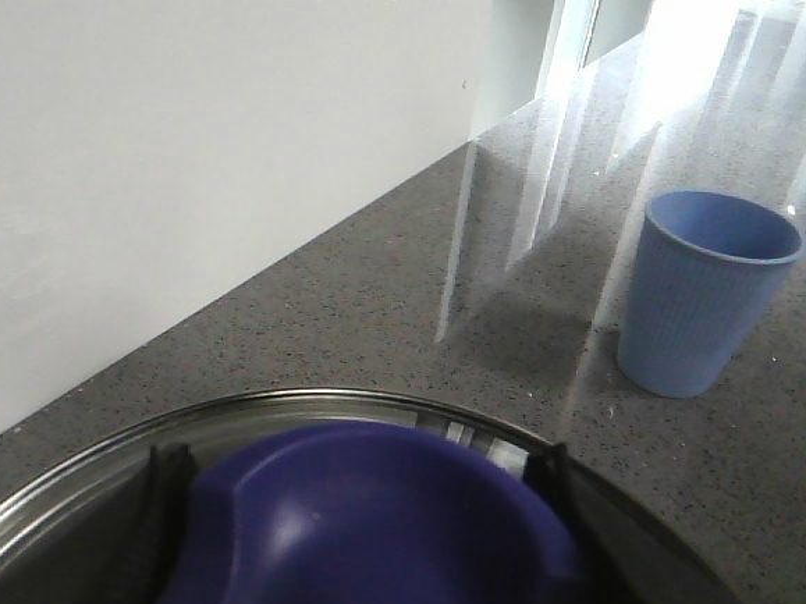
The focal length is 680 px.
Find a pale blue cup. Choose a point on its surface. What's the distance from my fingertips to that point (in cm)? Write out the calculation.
Where the fingertips would meet: at (360, 501), depth ≈ 11.6 cm
Pale blue cup: at (703, 292), depth ≈ 36.3 cm
Ahead = object depth − fingertip depth = 36.3 − 11.6 = 24.7 cm
Right of the fingertips ≈ 17.9 cm
Down from the fingertips ≈ -4.0 cm
Distance = √(ahead² + right² + down²) = √(24.7² + 17.9² + (-4.0)²) = 30.8 cm
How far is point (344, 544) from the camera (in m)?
0.095
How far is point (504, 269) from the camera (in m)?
0.510
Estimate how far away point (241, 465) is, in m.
0.095
